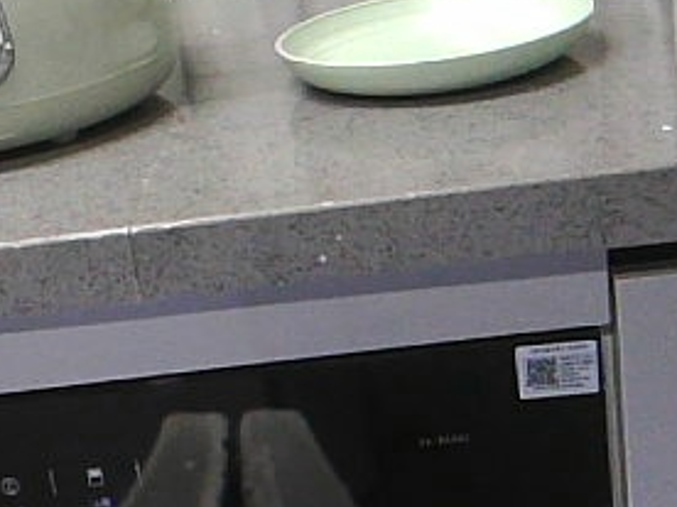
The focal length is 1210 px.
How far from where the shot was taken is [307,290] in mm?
603

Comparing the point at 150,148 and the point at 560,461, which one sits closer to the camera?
the point at 560,461

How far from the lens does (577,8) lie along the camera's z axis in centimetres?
76.6

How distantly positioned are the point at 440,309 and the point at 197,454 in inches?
20.16

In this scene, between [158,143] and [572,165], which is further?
[158,143]

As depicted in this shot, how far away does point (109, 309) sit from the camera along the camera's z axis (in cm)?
60.4

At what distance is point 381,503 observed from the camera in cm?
65.9

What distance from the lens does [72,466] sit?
2.123 feet

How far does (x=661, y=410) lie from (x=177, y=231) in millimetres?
260

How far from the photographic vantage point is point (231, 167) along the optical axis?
0.65m

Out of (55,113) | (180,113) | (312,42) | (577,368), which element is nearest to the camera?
(577,368)

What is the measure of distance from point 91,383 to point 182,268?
3.58 inches

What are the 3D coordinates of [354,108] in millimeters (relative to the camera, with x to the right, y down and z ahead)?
(10, -85, 715)

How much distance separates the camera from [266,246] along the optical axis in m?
0.58

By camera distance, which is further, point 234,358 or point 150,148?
point 150,148

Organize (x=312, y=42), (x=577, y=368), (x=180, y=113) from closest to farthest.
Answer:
(x=577, y=368) < (x=180, y=113) < (x=312, y=42)

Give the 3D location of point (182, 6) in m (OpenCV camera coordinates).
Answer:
(-0.144, -0.231, 1.111)

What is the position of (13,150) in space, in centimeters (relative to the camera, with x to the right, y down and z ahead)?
(-19.9, -6.3, 73.0)

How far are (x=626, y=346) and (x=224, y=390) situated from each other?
20.3cm

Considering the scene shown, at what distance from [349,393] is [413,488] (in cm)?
6.6

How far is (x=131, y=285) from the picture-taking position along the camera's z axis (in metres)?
0.59

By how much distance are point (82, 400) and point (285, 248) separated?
14.4cm

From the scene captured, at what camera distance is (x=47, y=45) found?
676 millimetres
